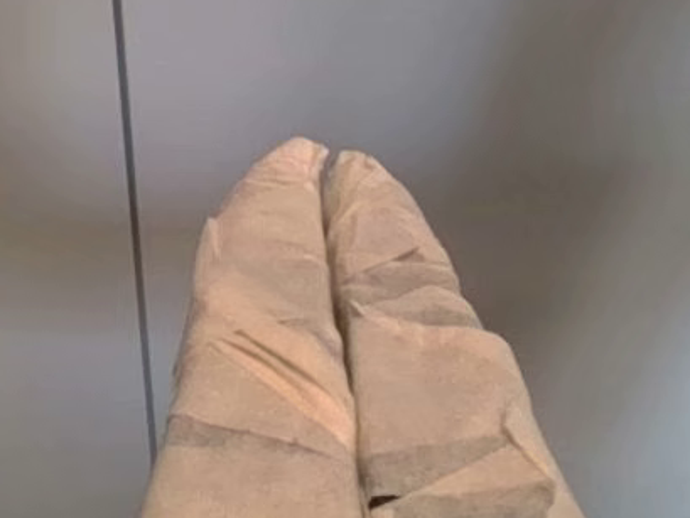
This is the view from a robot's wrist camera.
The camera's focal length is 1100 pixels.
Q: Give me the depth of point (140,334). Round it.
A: Seen from the camera, point (140,334) lies at a depth of 28 inches.
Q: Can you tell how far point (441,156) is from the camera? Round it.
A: Seen from the camera, point (441,156) lies at a depth of 25 inches.
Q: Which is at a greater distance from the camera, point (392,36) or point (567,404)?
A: Between point (392,36) and point (567,404), the object deeper in the scene is point (567,404).
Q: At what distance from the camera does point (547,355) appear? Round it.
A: The camera is separated from point (547,355) by 31 inches.
